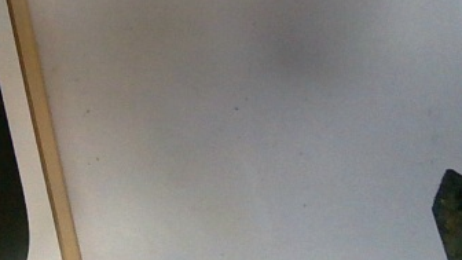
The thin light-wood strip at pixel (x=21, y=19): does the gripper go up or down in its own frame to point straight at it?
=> Down.
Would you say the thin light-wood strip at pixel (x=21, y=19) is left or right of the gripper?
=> Left.
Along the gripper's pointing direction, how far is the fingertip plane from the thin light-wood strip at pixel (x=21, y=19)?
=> 0.19 m.
